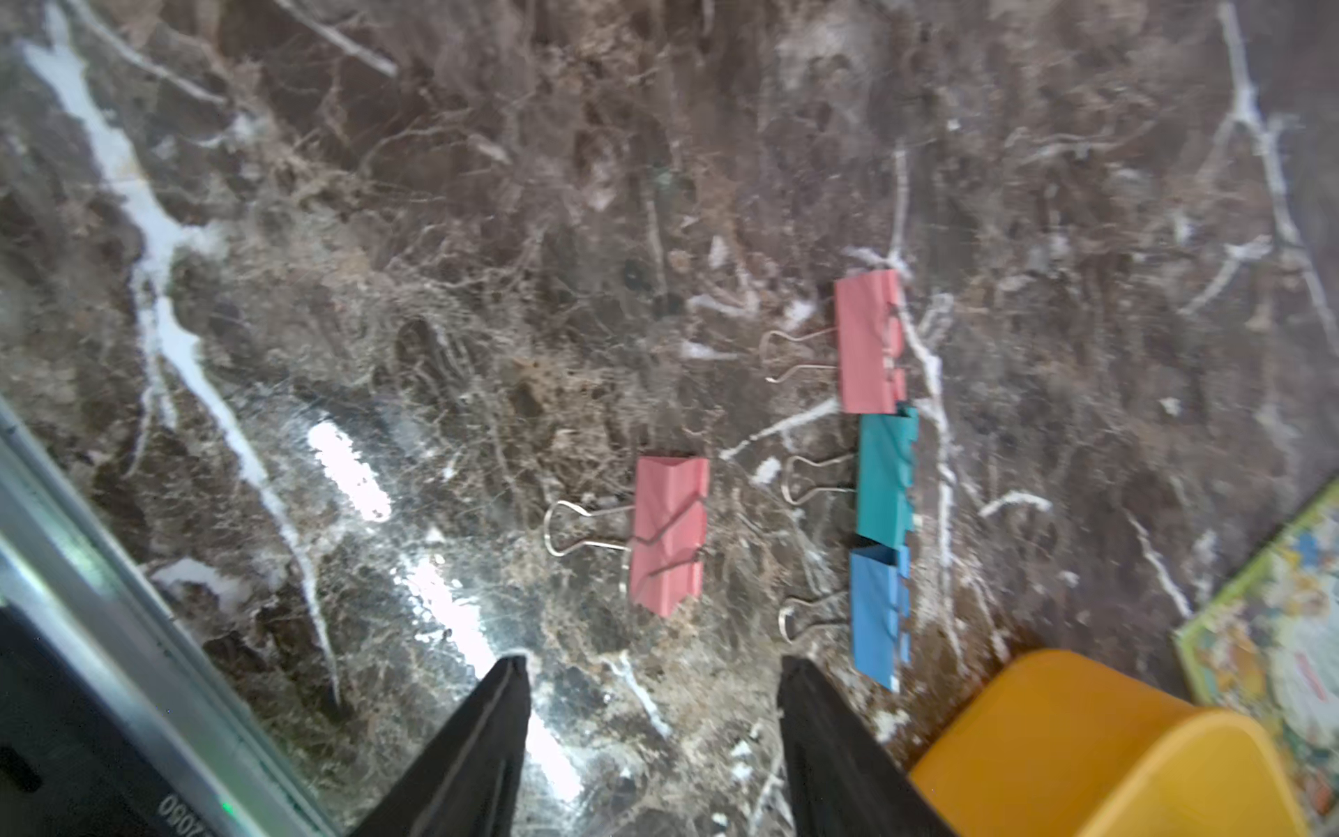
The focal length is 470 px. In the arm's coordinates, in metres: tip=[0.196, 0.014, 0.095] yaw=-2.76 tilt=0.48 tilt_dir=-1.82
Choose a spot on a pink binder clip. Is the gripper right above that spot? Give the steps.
Pink binder clip: at (667, 510)
Spot straight below the gripper: (588, 540)
Gap right in the picture ≈ 0.024 m
Gap up in the picture ≈ 0.014 m
Picture right, in the arm's axes = (cos(yaw), sin(yaw)) = (cos(-2.76), sin(-2.76)) = (-0.928, -0.372)
Picture up, in the arm's axes = (-sin(yaw), cos(yaw)) = (0.372, -0.928)
Move = gap right · picture right + gap up · picture up = 0.024 · (-0.928, -0.372) + 0.014 · (0.372, -0.928) = (-0.017, -0.022) m
New position = tip + move = (0.196, 0.014) + (-0.017, -0.022) = (0.179, -0.008) m
Distance to move = √((-0.017)² + (-0.022)²) = 0.028 m
Lined up (within 0.02 m)? 0.028 ≥ 0.02, so no
